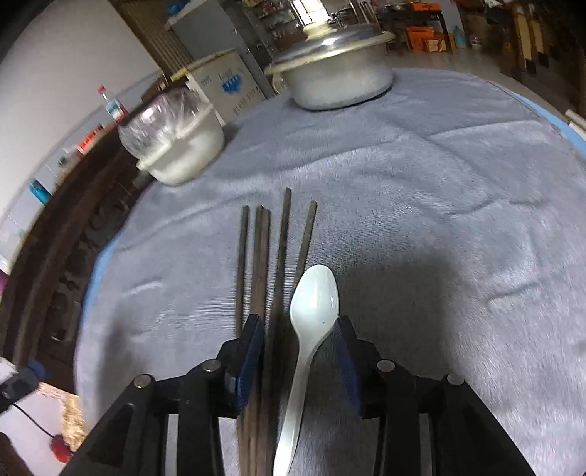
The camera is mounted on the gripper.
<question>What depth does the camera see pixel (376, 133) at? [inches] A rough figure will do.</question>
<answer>Pixel (376, 133) sits about 9 in away.</answer>
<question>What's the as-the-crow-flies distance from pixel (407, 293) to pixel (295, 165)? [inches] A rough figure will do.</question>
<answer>7 in</answer>
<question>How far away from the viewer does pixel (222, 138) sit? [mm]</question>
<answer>404 mm.</answer>
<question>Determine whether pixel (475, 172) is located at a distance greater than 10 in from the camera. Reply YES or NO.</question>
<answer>NO</answer>
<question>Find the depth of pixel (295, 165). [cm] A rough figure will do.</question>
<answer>Pixel (295, 165) sits about 26 cm away.</answer>
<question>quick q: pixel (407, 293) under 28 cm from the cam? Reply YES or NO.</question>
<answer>YES</answer>
